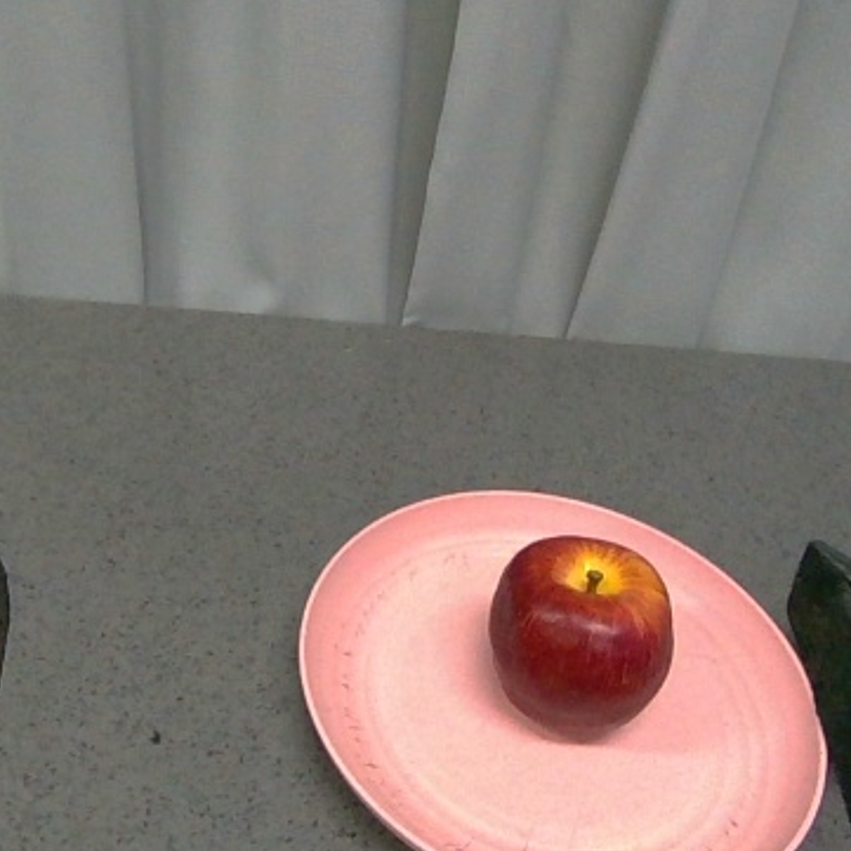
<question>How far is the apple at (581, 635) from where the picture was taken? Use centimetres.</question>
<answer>Roughly 37.8 centimetres.</answer>
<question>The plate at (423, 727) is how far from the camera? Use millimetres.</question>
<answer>Roughly 414 millimetres.</answer>
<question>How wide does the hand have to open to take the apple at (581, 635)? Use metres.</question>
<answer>Roughly 0.073 metres.</answer>
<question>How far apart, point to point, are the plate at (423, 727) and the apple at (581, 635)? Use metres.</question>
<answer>Roughly 0.085 metres.</answer>
